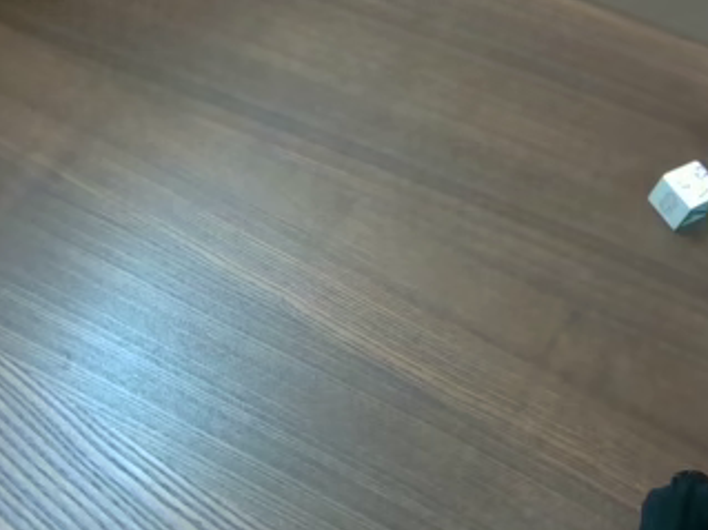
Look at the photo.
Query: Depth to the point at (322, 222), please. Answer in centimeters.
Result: Depth: 50.8 cm.
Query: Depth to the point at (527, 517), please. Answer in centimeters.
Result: Depth: 41.6 cm.
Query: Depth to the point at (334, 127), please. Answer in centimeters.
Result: Depth: 55.1 cm.
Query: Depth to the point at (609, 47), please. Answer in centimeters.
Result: Depth: 60.5 cm.
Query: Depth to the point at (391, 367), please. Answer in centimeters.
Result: Depth: 45.7 cm.
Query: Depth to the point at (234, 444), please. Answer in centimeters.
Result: Depth: 42.9 cm.
